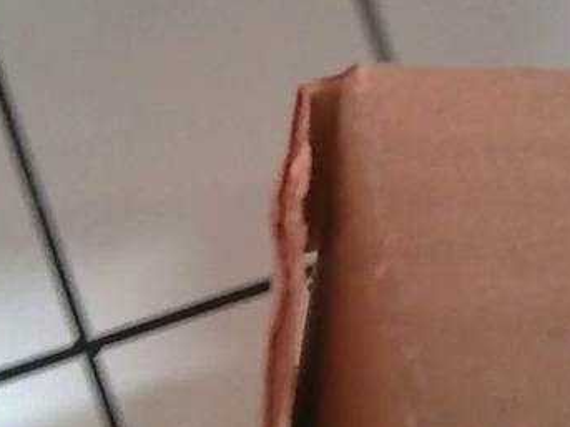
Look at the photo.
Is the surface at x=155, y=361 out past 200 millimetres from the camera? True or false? false
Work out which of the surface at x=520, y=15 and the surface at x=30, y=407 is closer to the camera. the surface at x=30, y=407
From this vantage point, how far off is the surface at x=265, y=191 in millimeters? 177 millimetres
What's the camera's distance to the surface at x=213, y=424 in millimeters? 170 millimetres
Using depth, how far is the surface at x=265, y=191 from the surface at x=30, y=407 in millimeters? 83 millimetres
